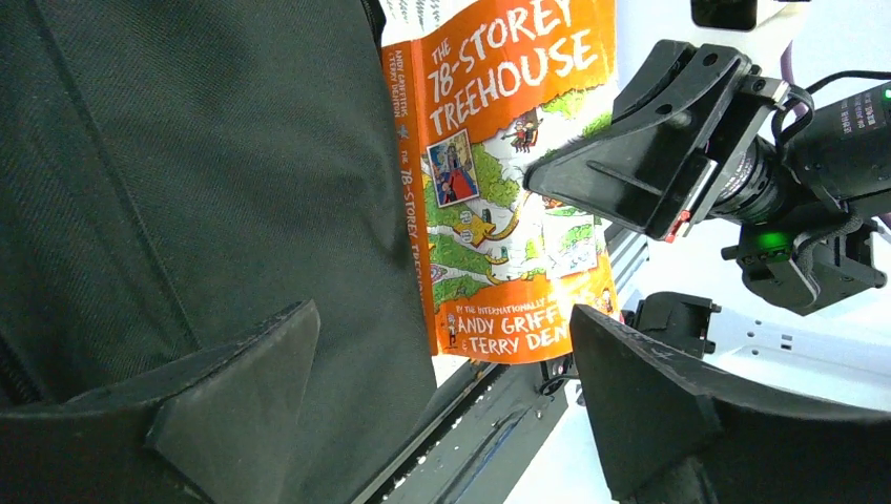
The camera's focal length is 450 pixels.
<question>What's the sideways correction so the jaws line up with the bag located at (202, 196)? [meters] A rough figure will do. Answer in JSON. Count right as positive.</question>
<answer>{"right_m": -0.09}</answer>
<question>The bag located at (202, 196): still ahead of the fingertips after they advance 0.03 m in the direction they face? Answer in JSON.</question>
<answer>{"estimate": true}</answer>
